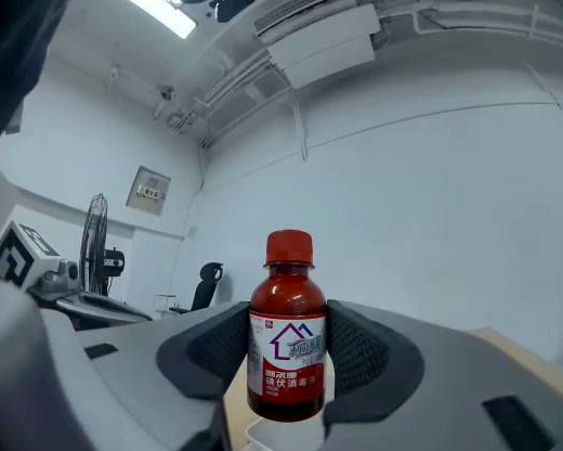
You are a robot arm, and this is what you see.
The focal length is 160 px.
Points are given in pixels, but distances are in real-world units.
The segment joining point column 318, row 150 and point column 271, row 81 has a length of one hundred thirty-six centimetres.
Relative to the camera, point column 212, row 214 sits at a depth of one hundred ninety-three centimetres.
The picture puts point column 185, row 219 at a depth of two hundred thirteen centimetres.
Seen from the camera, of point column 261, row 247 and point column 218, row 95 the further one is point column 218, row 95.
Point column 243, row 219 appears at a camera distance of one hundred fifty-eight centimetres.
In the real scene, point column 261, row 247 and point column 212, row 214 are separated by ninety-four centimetres, point to point.
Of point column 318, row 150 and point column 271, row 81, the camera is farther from point column 271, row 81.
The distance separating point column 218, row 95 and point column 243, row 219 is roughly one hundred fifty-six centimetres.
